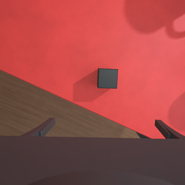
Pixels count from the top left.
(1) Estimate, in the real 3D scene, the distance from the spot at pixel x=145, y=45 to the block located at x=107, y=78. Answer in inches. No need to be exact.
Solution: 4 inches
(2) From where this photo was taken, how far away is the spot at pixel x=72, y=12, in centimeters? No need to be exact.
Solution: 23 centimeters
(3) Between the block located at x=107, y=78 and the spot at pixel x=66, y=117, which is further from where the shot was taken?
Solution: The spot at pixel x=66, y=117
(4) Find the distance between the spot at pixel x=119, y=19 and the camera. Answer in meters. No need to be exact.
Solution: 0.23 meters
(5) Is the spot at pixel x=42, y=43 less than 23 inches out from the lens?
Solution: Yes
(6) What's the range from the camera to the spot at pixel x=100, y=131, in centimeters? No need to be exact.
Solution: 106 centimeters
